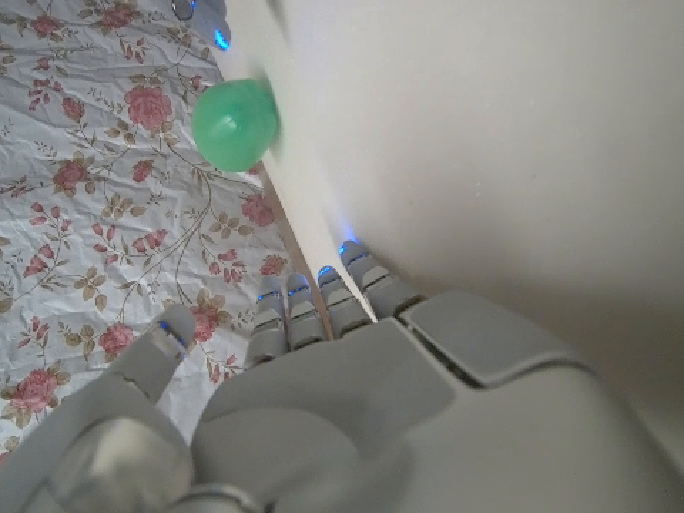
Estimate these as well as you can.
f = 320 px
**Looking at the green ball, how wide is it, in millimeters? Format: JSON**
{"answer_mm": 69}

